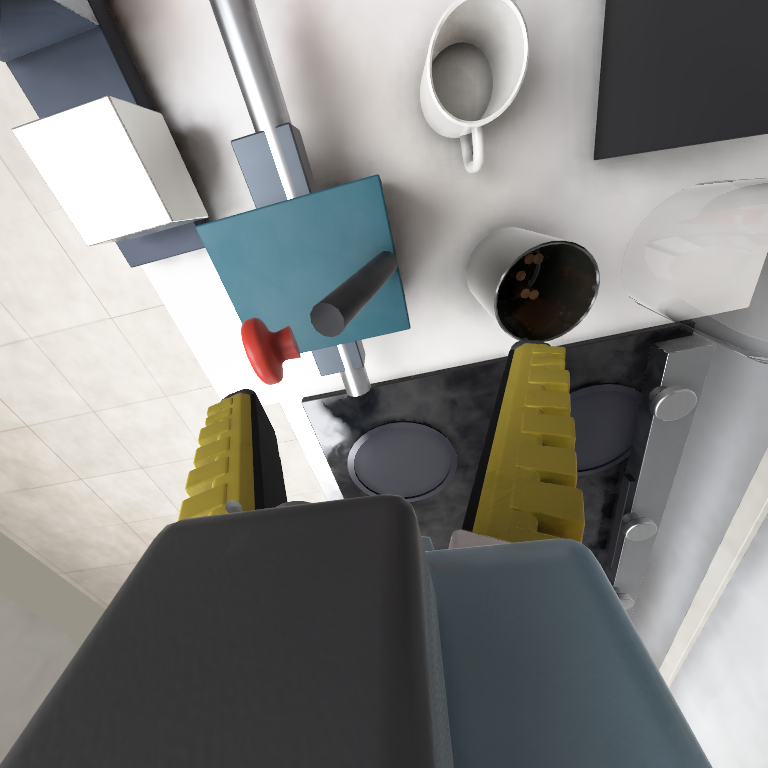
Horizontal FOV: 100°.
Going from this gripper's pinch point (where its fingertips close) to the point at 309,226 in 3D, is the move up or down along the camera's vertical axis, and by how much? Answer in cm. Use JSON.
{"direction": "up", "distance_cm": 14.5}

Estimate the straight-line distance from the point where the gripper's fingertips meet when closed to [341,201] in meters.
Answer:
0.213

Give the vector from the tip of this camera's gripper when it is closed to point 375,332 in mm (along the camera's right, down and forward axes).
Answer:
(-8, -58, 195)

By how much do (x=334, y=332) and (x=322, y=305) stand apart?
0.017 m

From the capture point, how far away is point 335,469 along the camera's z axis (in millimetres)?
630

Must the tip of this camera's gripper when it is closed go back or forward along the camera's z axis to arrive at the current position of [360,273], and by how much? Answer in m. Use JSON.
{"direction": "forward", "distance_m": 0.093}

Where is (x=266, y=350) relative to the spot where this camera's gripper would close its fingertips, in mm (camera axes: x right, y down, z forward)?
(-56, -20, 13)

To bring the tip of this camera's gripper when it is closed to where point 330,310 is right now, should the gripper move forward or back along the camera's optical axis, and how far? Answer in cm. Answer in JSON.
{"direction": "forward", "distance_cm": 4.5}

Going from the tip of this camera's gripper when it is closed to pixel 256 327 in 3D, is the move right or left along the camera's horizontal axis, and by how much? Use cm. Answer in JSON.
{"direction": "left", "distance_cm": 6.1}

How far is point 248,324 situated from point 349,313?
6.1 cm

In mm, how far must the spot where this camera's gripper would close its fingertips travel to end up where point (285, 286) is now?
220

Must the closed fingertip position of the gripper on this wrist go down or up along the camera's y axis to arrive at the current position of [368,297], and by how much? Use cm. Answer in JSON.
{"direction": "up", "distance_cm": 6.6}

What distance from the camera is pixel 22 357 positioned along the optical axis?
152.7 cm

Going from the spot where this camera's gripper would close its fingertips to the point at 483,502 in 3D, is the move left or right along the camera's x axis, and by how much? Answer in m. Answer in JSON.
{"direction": "right", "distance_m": 0.022}

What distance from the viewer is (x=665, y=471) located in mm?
579

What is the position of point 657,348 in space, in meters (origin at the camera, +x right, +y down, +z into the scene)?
(0.407, -0.053, 0.479)

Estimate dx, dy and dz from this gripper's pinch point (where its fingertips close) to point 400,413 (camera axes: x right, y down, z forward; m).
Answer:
(0.029, 0.047, 0.418)

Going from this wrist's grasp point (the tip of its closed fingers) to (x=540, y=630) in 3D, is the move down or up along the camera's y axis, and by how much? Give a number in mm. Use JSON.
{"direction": "down", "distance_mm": 26}

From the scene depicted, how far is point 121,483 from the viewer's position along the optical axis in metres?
1.962

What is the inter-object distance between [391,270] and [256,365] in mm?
170
